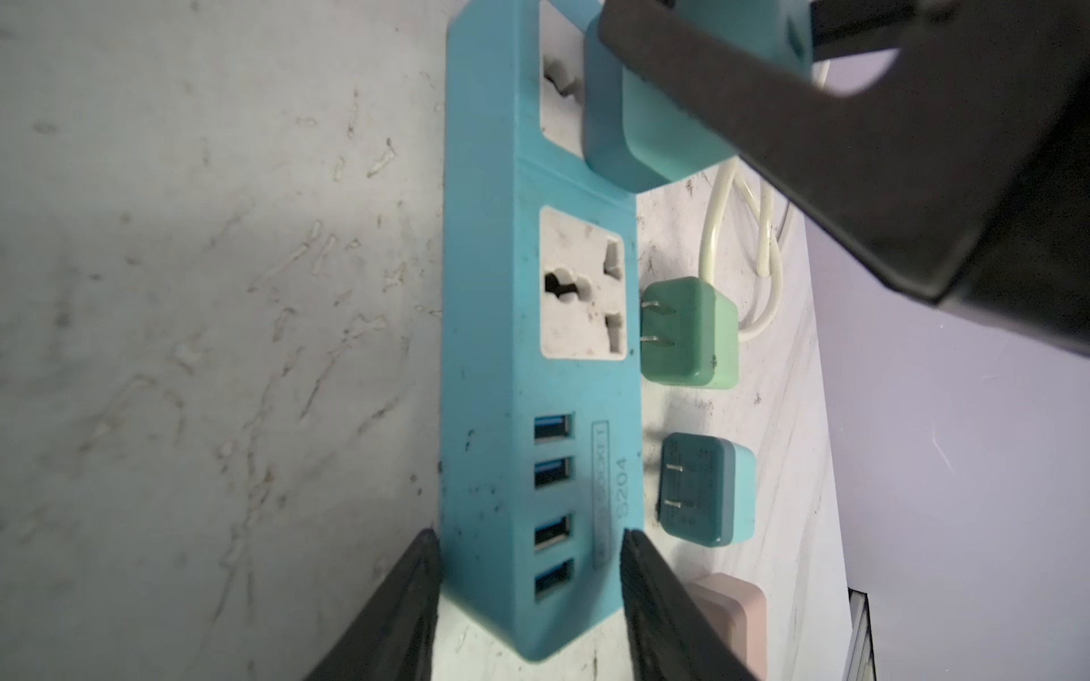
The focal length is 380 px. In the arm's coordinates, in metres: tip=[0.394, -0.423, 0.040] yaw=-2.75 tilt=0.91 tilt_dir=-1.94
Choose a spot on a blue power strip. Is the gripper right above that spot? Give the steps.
Blue power strip: at (543, 464)
Going straight down, the gripper lands at: (533, 556)
Offset right in the image ≈ -0.003 m
Offset up in the image ≈ 0.021 m
Image right, in the arm's axes = (cos(yaw), sin(yaw)) = (cos(-2.75), sin(-2.75)) = (-0.924, -0.382)
Image up, in the arm's axes = (-sin(yaw), cos(yaw)) = (0.382, -0.924)
Move = offset right × image right + offset up × image up = -0.003 × (-0.924, -0.382) + 0.021 × (0.382, -0.924) = (0.011, -0.018) m
Goal = tip + move = (0.394, -0.423) + (0.011, -0.018) = (0.405, -0.441) m
Distance to move = √(0.011² + (-0.018)²) = 0.021 m
Lined up (within 0.02 m)? 0.021 ≥ 0.02, so no
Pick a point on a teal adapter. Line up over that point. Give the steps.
Teal adapter: at (709, 469)
Going straight down, the gripper lands at: (533, 556)
Offset right in the image ≈ 0.098 m
Offset up in the image ≈ 0.007 m
Image right, in the arm's axes = (cos(yaw), sin(yaw)) = (cos(-2.75), sin(-2.75)) = (-0.924, -0.382)
Image up, in the arm's axes = (-sin(yaw), cos(yaw)) = (0.382, -0.924)
Move = offset right × image right + offset up × image up = 0.098 × (-0.924, -0.382) + 0.007 × (0.382, -0.924) = (-0.088, -0.044) m
Goal = tip + move = (0.394, -0.423) + (-0.088, -0.044) = (0.306, -0.467) m
Distance to move = √((-0.088)² + (-0.044)²) = 0.098 m
Already lined up (within 0.02 m)? 0.098 ≥ 0.02, so no
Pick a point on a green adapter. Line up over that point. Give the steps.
Green adapter: at (687, 315)
Going straight down, the gripper lands at: (533, 556)
Offset right in the image ≈ 0.082 m
Offset up in the image ≈ 0.066 m
Image right, in the arm's axes = (cos(yaw), sin(yaw)) = (cos(-2.75), sin(-2.75)) = (-0.924, -0.382)
Image up, in the arm's axes = (-sin(yaw), cos(yaw)) = (0.382, -0.924)
Move = offset right × image right + offset up × image up = 0.082 × (-0.924, -0.382) + 0.066 × (0.382, -0.924) = (-0.051, -0.092) m
Goal = tip + move = (0.394, -0.423) + (-0.051, -0.092) = (0.343, -0.515) m
Distance to move = √((-0.051)² + (-0.092)²) = 0.105 m
Already lined up (within 0.02 m)? 0.105 ≥ 0.02, so no
